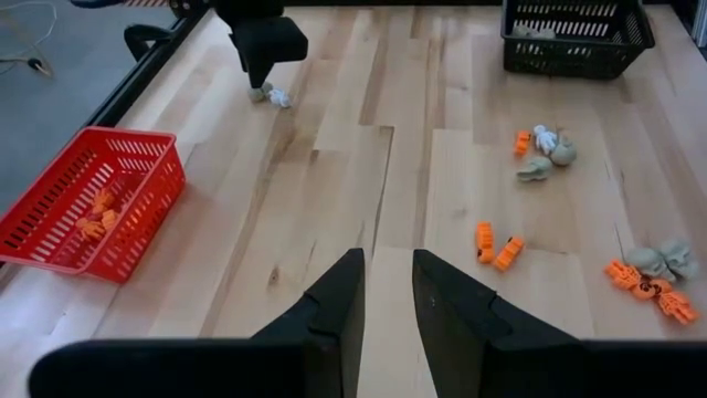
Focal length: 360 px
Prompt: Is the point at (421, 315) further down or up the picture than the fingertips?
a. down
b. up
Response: a

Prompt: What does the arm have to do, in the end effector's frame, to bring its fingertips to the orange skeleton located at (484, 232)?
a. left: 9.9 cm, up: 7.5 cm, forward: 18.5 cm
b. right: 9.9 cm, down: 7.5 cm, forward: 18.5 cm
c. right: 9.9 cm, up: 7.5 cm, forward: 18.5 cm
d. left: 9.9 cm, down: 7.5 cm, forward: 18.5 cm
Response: b

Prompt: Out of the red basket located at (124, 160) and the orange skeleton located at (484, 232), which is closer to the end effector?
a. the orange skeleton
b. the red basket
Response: a

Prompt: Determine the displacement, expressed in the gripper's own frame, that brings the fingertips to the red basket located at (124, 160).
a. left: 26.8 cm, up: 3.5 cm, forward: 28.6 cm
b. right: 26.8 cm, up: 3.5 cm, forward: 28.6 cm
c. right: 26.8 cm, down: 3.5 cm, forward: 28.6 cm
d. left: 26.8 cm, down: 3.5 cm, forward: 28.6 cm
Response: d

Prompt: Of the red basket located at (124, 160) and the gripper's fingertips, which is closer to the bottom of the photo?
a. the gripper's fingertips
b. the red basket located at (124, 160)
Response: a

